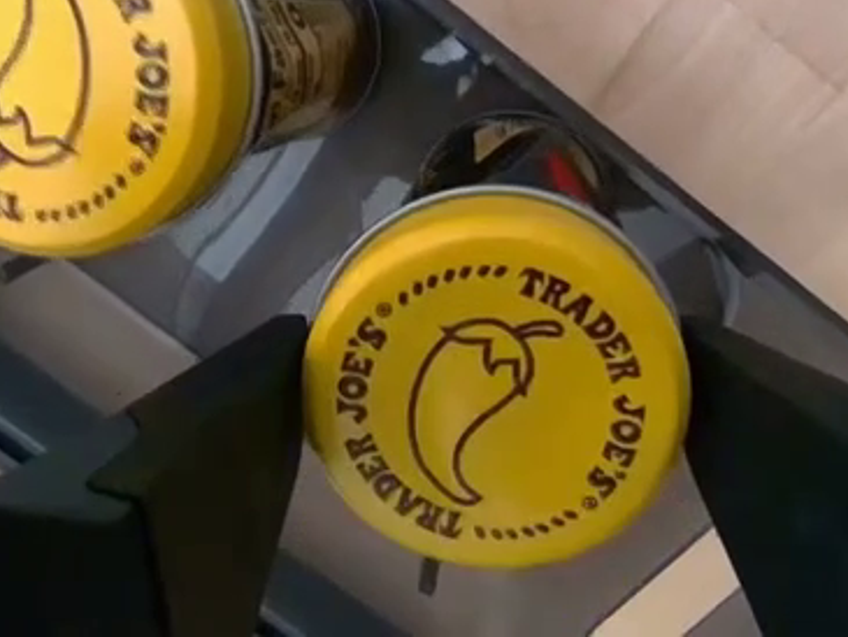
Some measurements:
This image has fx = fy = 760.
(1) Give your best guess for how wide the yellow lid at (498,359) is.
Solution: 4.6 centimeters or so.
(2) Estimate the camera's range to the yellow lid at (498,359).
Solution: Depth: 8.9 centimeters.
